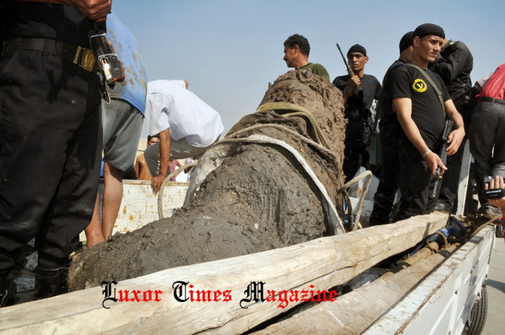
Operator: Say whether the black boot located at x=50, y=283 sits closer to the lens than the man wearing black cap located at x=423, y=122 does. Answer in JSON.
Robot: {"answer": true}
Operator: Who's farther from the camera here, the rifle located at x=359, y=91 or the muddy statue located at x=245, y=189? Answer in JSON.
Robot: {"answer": "rifle"}
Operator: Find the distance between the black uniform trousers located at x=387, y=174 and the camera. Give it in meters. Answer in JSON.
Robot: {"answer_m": 3.25}
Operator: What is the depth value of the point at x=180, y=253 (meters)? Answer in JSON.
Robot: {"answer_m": 1.69}
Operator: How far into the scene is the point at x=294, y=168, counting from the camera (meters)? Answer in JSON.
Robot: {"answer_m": 2.14}
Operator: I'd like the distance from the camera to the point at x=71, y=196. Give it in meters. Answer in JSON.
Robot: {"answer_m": 1.93}
